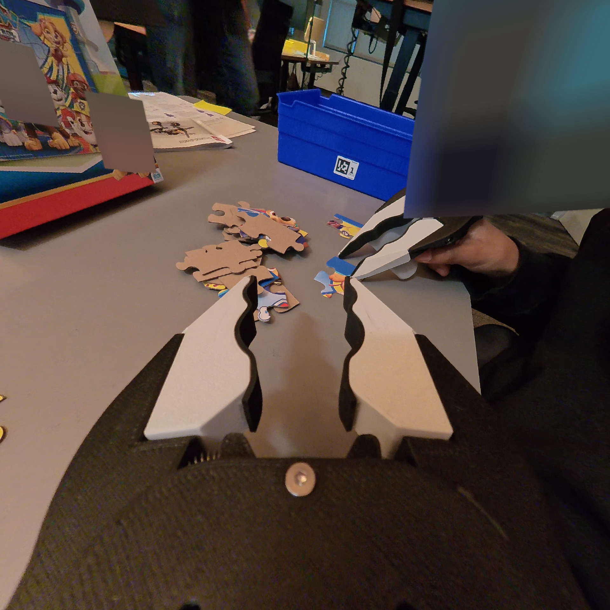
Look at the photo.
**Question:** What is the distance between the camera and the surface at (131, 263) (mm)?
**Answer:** 239 millimetres.

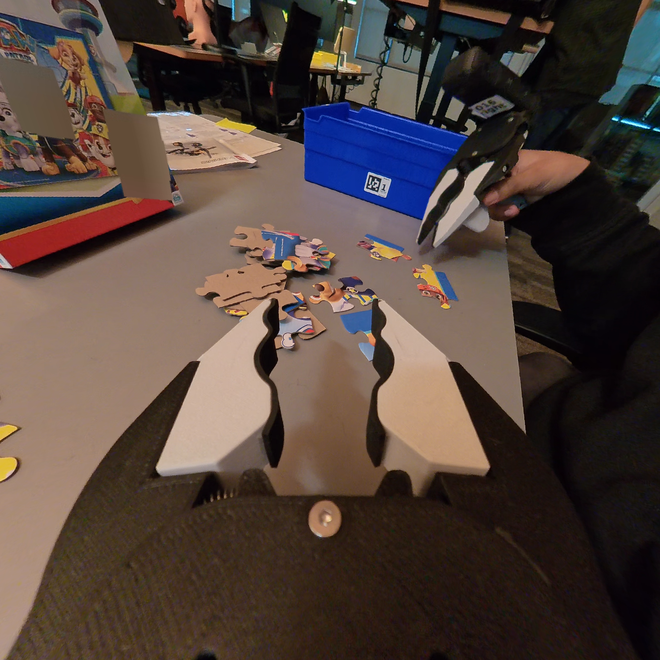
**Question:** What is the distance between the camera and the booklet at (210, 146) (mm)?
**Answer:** 502 millimetres.

